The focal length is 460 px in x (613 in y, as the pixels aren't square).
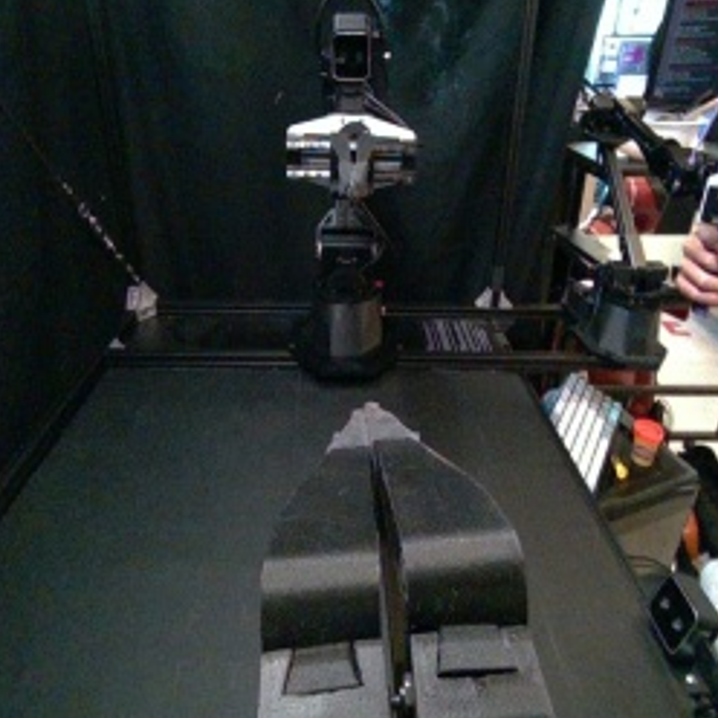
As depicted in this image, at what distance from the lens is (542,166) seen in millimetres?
927

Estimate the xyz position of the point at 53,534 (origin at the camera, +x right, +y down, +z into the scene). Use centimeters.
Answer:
(-35.2, 15.1, 51.3)

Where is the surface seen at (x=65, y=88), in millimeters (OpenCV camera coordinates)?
(-459, -317, 697)

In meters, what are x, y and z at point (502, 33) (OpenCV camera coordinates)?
(0.261, -0.444, 0.821)

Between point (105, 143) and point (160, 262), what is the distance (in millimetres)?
198

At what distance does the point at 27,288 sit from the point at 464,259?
78.5cm

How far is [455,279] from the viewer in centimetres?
99.9

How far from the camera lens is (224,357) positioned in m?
0.789

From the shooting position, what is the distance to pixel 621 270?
0.805 m

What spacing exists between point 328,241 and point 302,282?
282mm

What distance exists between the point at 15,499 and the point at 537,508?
648 millimetres

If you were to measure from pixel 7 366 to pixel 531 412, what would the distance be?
75.1 cm

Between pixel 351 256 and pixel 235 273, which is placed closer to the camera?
pixel 351 256

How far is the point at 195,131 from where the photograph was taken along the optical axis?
34.34 inches

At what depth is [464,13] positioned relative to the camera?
0.826 meters

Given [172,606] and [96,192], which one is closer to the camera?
[172,606]

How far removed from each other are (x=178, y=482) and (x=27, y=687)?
0.721 feet

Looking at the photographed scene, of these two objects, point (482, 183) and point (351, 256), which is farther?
point (482, 183)

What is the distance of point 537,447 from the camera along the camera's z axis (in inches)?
25.90

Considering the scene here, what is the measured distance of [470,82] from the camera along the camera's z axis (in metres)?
0.855

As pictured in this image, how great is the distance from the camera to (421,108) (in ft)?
2.883

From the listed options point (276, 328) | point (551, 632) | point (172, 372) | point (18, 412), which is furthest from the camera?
point (276, 328)

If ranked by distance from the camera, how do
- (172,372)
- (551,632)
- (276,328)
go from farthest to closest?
(276,328) > (172,372) > (551,632)
